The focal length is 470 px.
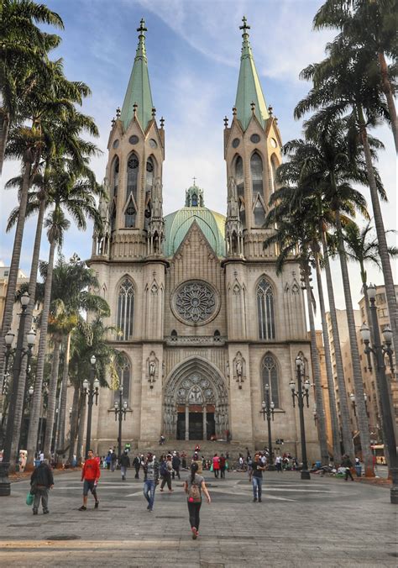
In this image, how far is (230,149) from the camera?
51.0 metres

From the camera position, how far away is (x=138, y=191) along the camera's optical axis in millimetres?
48312

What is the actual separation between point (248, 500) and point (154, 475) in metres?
4.21

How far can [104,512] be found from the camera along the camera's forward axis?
36.9ft

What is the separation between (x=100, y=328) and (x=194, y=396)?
12620 mm

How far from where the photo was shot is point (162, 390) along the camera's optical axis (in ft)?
134

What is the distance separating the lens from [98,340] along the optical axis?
34.0 metres

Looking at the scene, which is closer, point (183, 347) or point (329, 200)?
point (329, 200)

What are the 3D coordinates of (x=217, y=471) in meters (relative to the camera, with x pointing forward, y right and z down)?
(26.56, 1.07, 10.59)

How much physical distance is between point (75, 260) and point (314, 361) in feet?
56.5

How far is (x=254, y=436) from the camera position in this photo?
3941 centimetres

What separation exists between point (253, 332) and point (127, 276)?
12886mm

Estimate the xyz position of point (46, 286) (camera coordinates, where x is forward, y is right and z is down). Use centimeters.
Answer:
(2572, -833, 16)

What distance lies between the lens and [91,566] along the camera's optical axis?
241 inches

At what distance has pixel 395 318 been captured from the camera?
1923cm

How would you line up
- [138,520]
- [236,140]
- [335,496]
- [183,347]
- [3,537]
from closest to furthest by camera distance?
[3,537] → [138,520] → [335,496] → [183,347] → [236,140]

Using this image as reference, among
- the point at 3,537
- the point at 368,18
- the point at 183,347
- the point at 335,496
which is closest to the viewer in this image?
the point at 3,537

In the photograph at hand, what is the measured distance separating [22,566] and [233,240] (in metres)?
39.8

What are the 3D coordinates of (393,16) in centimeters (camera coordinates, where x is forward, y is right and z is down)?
(1812, 749, -1030)

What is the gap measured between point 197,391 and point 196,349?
3855 mm

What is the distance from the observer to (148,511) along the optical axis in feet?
38.4

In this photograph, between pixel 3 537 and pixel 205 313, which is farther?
pixel 205 313

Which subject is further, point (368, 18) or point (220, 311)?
point (220, 311)
